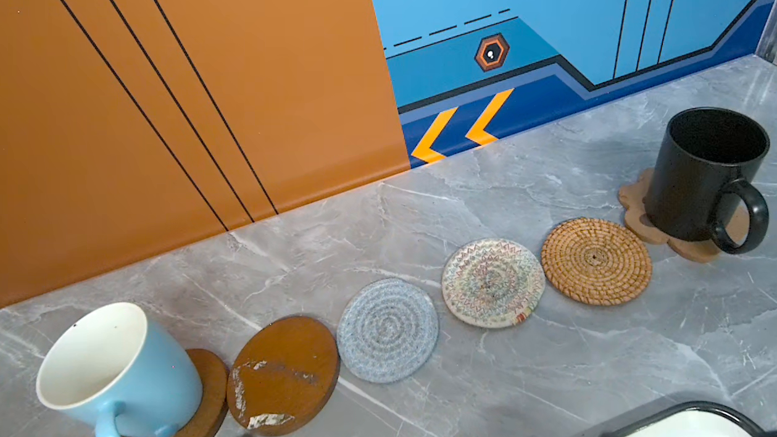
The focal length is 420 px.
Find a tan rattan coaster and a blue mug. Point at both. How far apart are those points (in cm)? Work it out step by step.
Tan rattan coaster: at (597, 261), depth: about 43.2 cm
Blue mug: at (119, 376), depth: about 30.3 cm
Difference across the image: about 40.7 cm
Depth difference = 43.2 - 30.3 = 12.9 cm
Distance = sqrt(difference across the image^2 + depth difference^2) = sqrt(40.7^2 + 12.9^2) = 42.7 cm
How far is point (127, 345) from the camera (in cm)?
36.7
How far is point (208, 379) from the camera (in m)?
0.410
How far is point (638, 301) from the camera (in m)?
0.401
